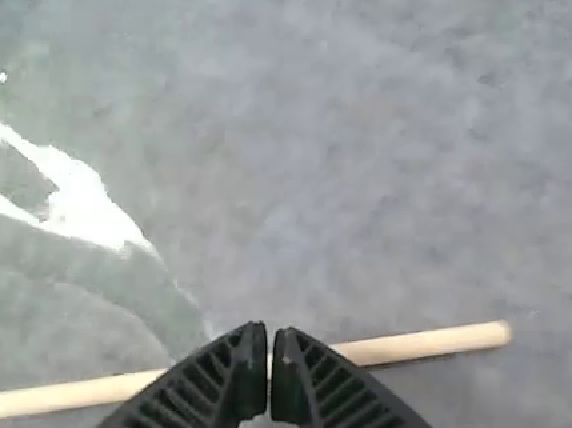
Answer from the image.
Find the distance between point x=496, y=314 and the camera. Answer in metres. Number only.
0.159

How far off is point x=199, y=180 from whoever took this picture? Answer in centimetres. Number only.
18.9

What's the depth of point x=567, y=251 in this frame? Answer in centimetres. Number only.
16.4

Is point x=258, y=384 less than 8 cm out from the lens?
no

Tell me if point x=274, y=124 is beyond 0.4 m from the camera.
no

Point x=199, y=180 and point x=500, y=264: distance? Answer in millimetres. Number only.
92

